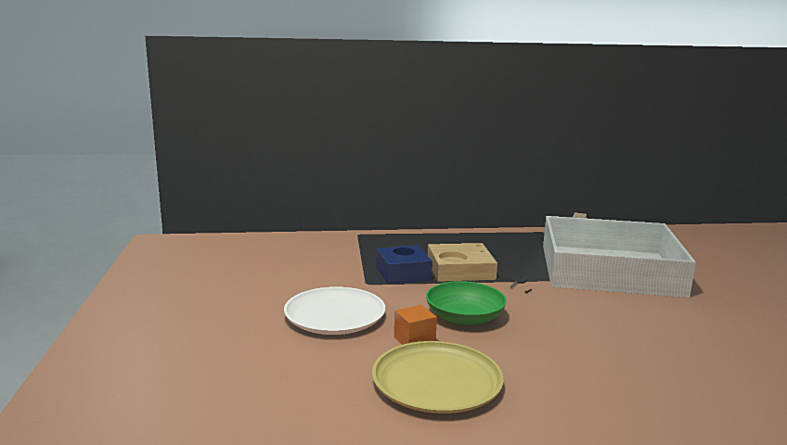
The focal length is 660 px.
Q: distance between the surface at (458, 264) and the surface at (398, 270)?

10 centimeters

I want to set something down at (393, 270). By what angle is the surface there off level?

90°

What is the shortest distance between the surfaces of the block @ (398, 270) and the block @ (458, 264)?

1 centimeter

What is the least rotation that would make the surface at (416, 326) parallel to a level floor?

89°

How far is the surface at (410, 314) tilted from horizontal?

1°

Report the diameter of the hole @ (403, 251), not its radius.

4 centimeters

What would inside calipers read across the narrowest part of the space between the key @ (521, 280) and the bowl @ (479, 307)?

8 centimeters

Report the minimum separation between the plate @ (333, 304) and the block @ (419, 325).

3 centimeters

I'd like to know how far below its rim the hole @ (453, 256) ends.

1 centimeter

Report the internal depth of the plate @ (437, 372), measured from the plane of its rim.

1 centimeter

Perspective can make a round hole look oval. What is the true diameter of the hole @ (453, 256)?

5 centimeters

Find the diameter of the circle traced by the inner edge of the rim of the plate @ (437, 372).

15 centimeters

